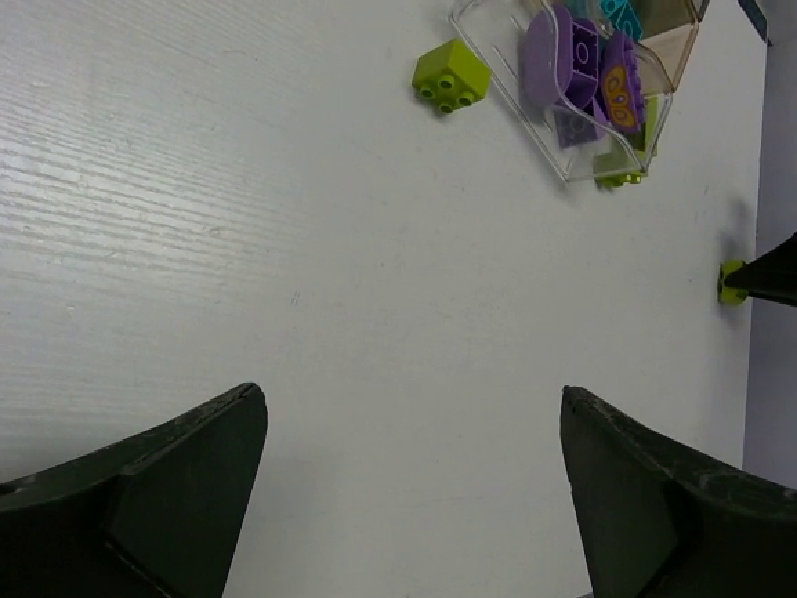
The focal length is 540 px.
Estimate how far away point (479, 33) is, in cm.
35.4
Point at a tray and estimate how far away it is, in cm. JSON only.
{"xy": [551, 145], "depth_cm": 40.7}
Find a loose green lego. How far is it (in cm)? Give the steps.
Position in the image: (450, 72)
Edge pixels: (419, 96), (480, 61)
Span in the image = sqrt((480 - 419)**2 + (96 - 61)**2) = 70 px
True span ~ 4.0 cm
Depth = focal length * true span / span in the image = 540 * 4.0 / 70 = 30.9 cm
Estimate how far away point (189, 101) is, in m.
0.236
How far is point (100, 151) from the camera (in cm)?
21.3
